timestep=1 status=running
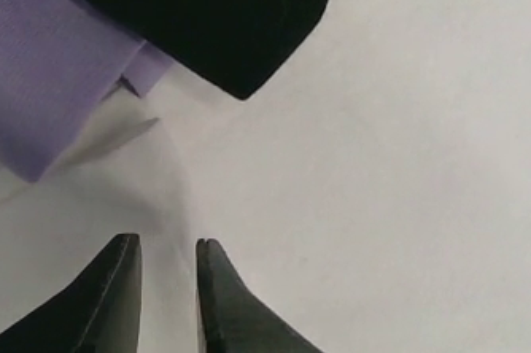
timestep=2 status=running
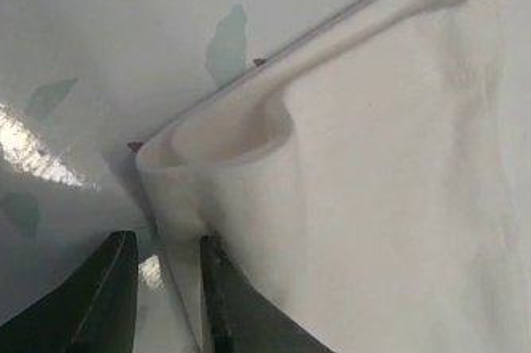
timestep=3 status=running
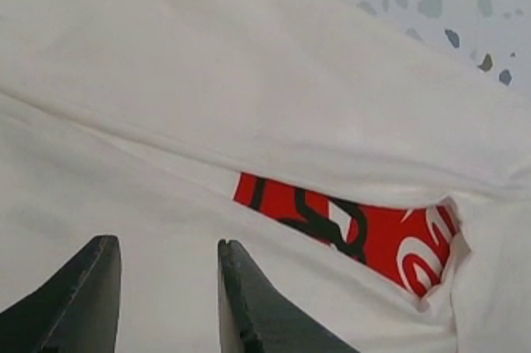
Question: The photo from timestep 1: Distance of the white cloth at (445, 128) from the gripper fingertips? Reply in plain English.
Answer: Approximately 0.119m.

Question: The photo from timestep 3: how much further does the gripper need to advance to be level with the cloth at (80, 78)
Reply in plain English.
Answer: 0.134m in the pointing direction.

